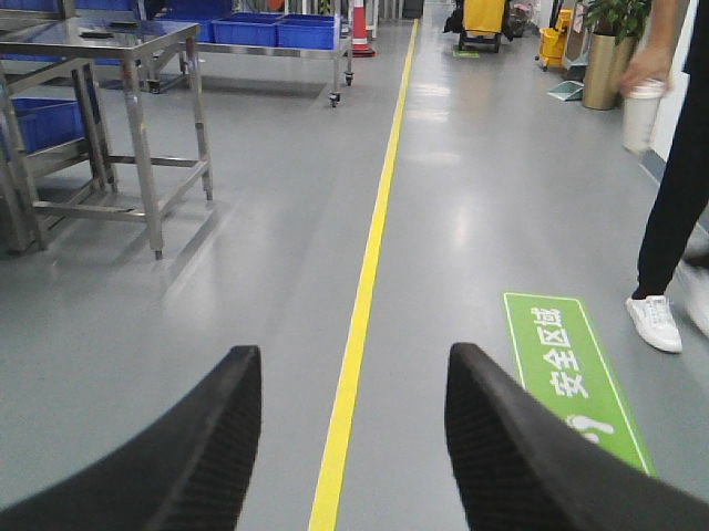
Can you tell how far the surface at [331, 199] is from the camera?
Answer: 266.8 cm
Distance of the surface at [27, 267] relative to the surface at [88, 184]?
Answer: 64.9 cm
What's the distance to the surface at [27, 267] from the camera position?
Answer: 206.6 cm
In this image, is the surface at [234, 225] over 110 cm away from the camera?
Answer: Yes
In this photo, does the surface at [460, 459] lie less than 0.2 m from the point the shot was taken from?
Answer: Yes
